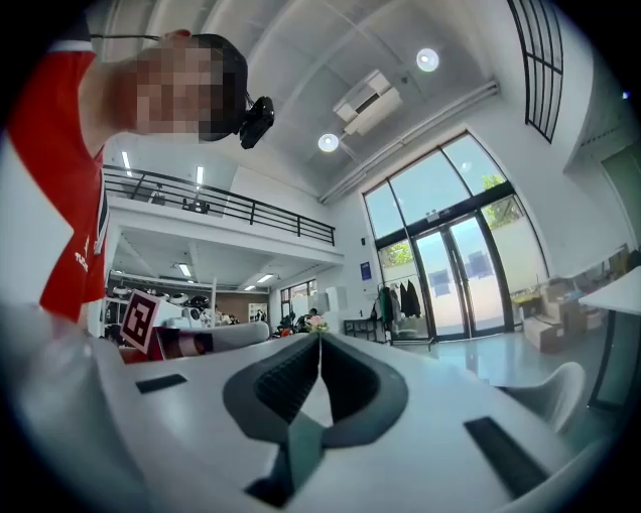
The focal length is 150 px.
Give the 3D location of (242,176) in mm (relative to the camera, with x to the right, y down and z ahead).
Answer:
(-2142, -2190, 3631)

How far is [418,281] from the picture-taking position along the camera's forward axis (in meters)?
2.989

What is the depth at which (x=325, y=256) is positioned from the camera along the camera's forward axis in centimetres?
408.3

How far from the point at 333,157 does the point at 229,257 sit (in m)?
4.498

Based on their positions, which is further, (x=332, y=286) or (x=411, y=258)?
(x=332, y=286)

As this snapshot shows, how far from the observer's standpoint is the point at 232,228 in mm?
2638

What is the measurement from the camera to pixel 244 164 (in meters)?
3.777

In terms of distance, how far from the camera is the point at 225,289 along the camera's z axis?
240.10 inches

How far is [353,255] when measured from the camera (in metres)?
4.227

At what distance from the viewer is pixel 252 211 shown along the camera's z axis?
3270 millimetres

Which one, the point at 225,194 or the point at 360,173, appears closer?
the point at 225,194

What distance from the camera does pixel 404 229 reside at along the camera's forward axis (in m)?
3.415

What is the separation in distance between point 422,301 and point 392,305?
27.59 inches

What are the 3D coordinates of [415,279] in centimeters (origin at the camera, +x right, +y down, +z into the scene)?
(213.5, 51.8, 305.6)

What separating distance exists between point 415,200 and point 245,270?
17.953ft

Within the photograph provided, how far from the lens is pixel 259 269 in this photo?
4.727 meters

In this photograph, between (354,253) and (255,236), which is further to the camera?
(354,253)

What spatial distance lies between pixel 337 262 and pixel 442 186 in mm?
3371

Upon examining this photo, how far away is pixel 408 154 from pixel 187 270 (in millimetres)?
6622

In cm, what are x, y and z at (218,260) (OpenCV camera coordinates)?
(-283.7, 10.7, 375.4)

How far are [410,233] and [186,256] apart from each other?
5.758 meters
